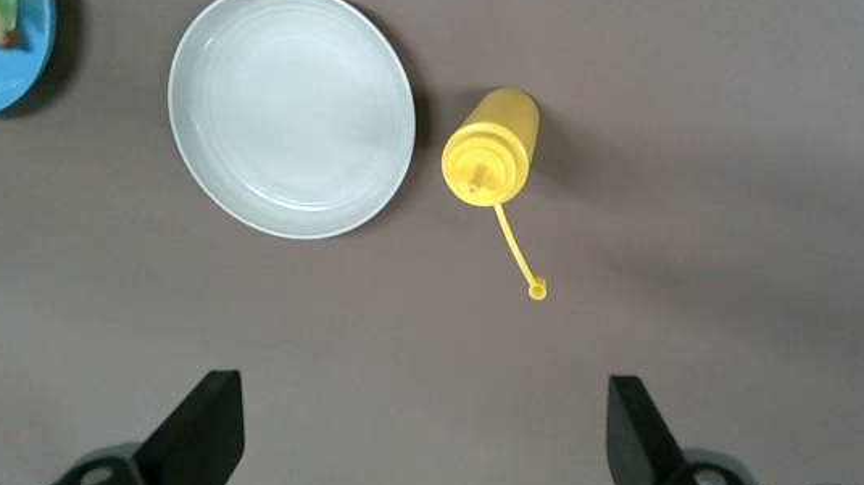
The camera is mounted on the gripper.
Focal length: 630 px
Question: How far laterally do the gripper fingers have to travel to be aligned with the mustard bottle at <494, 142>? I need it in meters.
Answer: 0.024 meters right

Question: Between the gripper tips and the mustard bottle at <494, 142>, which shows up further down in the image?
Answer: the gripper tips

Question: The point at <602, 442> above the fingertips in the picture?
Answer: no

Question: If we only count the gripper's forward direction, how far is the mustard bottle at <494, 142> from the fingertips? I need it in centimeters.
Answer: 17.3 centimeters

